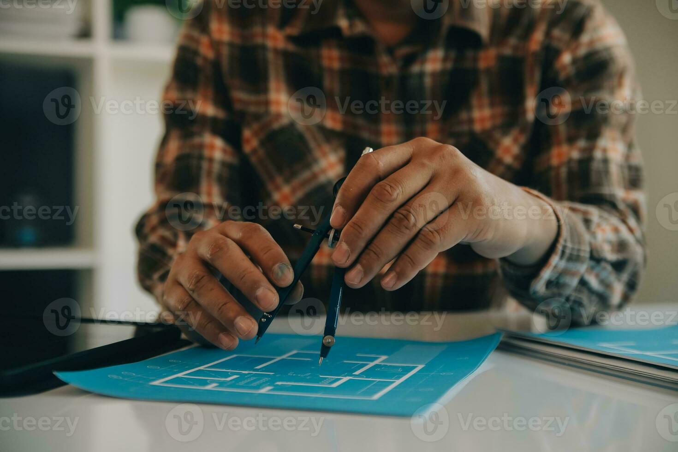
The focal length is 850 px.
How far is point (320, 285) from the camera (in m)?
0.946
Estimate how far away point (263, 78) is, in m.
0.980
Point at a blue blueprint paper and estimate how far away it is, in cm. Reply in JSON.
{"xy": [300, 374], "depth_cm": 54.6}
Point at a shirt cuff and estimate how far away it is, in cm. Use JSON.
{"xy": [555, 264], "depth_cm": 72.6}
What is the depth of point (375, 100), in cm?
97.1
